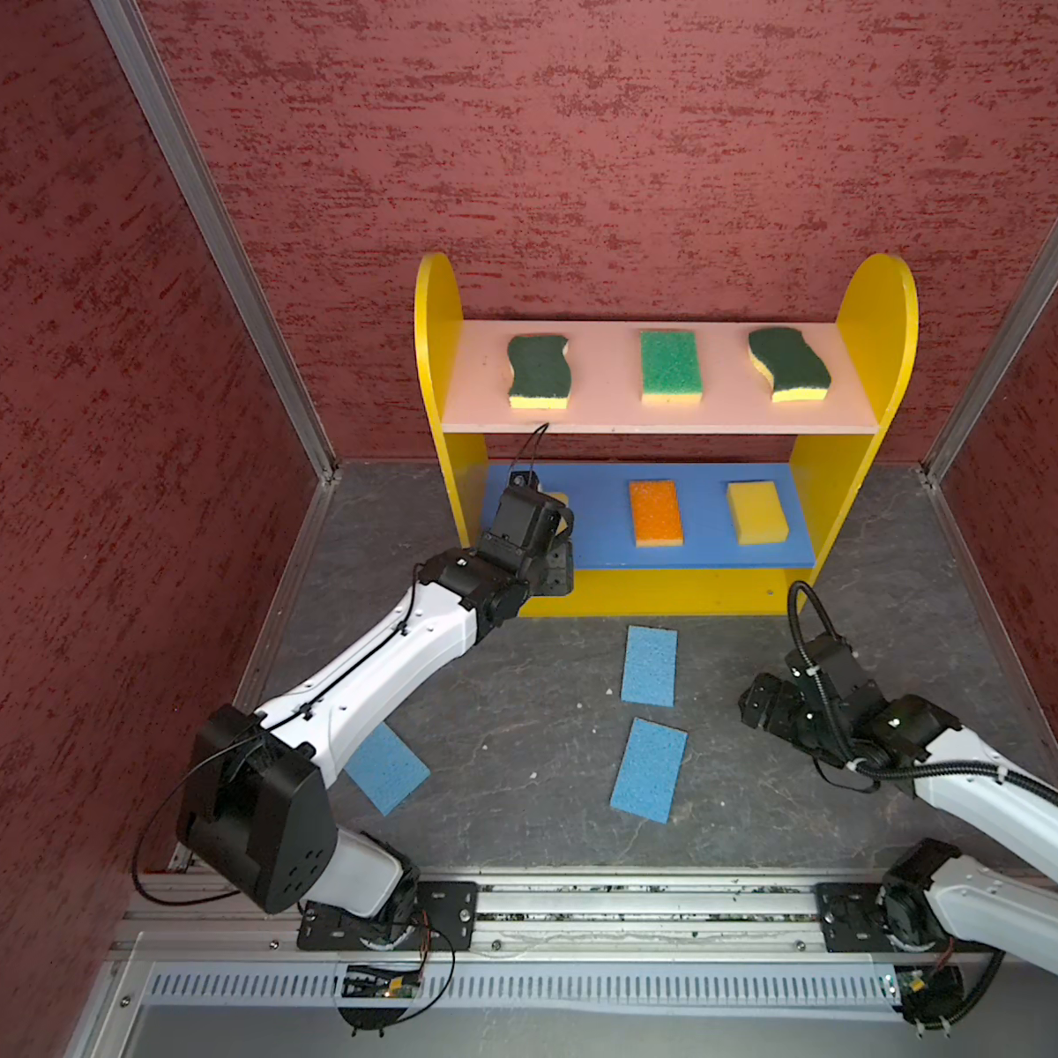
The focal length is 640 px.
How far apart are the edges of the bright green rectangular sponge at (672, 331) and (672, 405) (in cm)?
11.2
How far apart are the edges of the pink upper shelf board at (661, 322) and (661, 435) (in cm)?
16.8
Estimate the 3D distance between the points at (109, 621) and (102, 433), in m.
0.214
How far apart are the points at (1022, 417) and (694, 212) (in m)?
0.624
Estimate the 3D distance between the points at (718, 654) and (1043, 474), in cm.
56.6
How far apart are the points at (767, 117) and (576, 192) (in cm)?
25.7
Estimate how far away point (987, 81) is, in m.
0.765
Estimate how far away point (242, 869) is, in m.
0.432
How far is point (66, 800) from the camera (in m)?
0.679
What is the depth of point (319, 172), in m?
0.855
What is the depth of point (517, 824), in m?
0.831
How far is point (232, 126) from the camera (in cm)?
81.7
